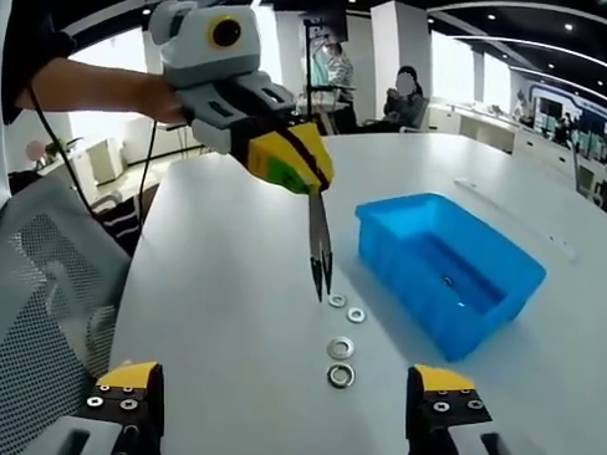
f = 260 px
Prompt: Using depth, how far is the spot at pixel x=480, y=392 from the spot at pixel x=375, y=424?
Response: 8.3 centimetres

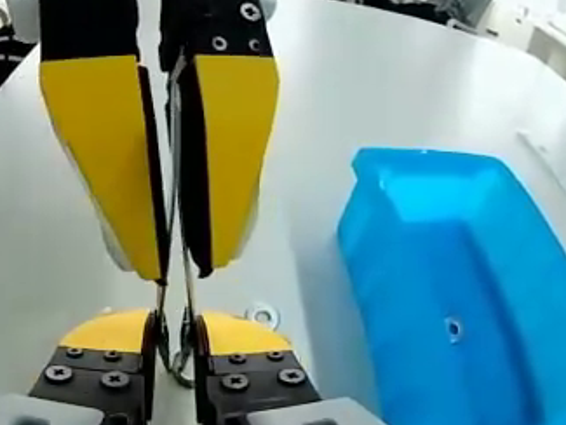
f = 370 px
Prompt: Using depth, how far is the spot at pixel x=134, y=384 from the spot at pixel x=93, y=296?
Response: 9.3 centimetres

